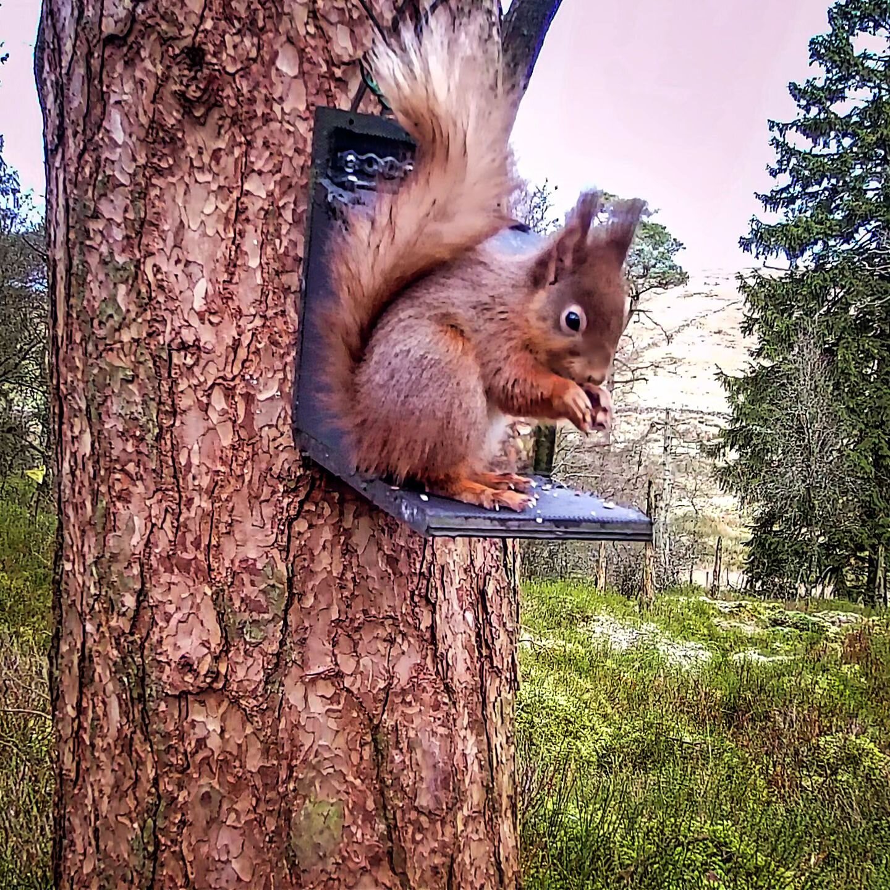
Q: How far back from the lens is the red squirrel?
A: about 61.7 centimetres
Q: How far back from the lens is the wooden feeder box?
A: about 68.8 centimetres
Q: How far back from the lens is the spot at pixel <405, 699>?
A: about 73.4 centimetres
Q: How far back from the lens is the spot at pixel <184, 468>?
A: about 70.1 centimetres
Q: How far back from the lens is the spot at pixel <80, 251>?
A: about 71.2 centimetres
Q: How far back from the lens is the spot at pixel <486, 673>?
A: about 77.8 centimetres
